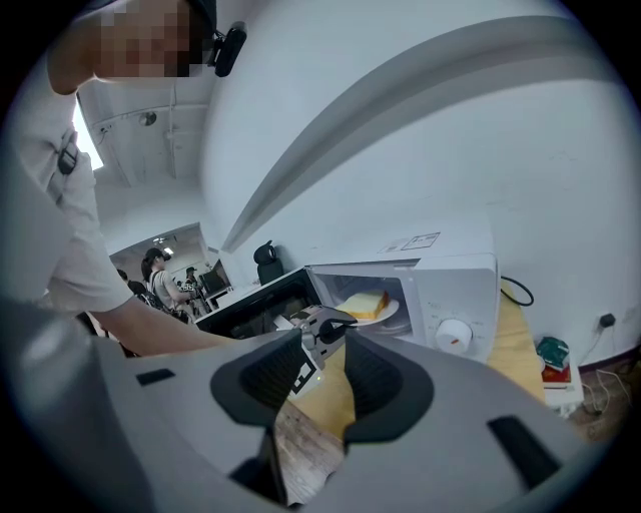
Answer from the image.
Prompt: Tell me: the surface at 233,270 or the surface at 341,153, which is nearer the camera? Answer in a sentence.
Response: Looking at the surface at 233,270 and the surface at 341,153, what sits nearer the lens is the surface at 341,153.

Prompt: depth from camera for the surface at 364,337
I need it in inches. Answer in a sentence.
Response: The distance between the lens and the surface at 364,337 is 3.6 inches.

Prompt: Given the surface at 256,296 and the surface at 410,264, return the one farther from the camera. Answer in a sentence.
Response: Of the surface at 256,296 and the surface at 410,264, the more remote from the camera is the surface at 256,296.

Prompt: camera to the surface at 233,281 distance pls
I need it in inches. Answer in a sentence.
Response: The distance from the camera to the surface at 233,281 is 106.2 inches.

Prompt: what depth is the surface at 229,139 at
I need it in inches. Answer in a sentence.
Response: The surface at 229,139 lies at roughly 39.6 inches from the camera.

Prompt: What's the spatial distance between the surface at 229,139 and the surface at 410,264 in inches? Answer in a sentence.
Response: The 3D distance between the surface at 229,139 and the surface at 410,264 comes to 63.1 inches.

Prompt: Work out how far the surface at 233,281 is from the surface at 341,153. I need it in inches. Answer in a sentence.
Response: As the crow flies, the surface at 233,281 to the surface at 341,153 is 115.1 inches.

